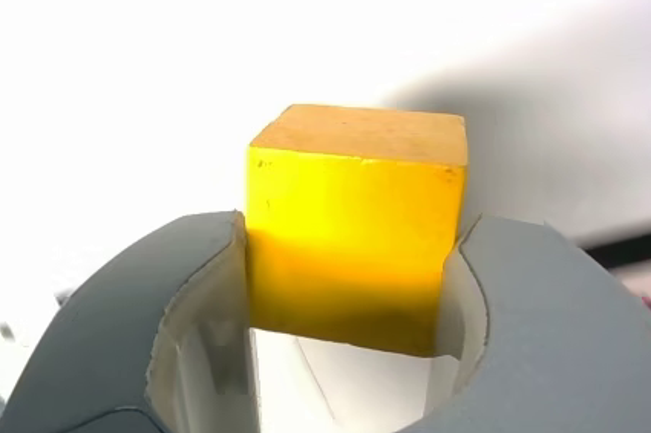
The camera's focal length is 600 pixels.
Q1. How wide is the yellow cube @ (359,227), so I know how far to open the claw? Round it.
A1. Around 4 centimetres

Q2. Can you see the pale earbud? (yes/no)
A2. No

